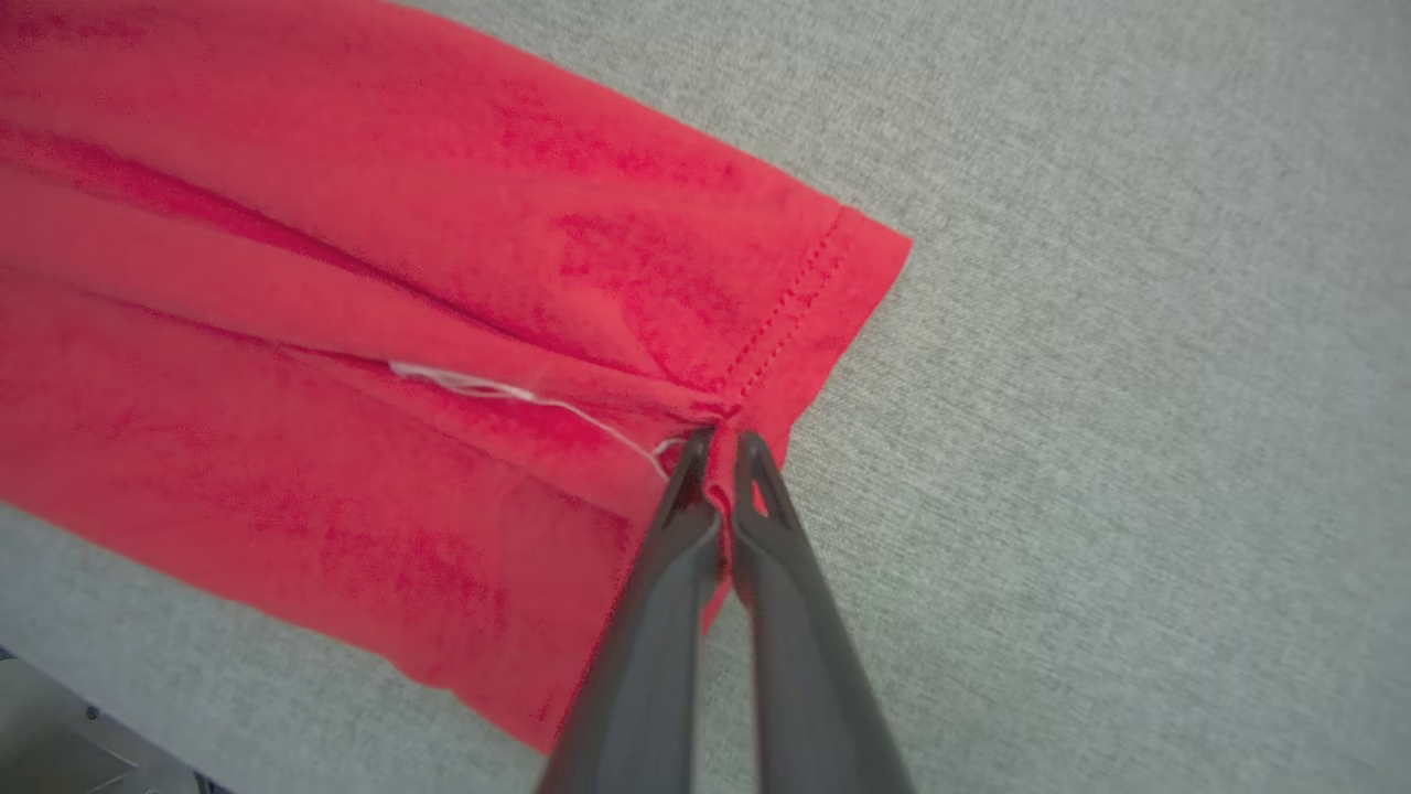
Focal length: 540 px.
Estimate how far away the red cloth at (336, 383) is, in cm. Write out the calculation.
True size ≈ 13.3 cm
Endpoints: (237, 599), (495, 41)
Size in the image = √((495 − 237)² + (599 − 41)²) = 615 px
Depth = focal length × true size / size in the image = 540 × 13.3 / 615 = 11.7 cm
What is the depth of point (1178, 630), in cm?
12.1
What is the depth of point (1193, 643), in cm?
12.1
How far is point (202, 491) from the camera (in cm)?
11.2
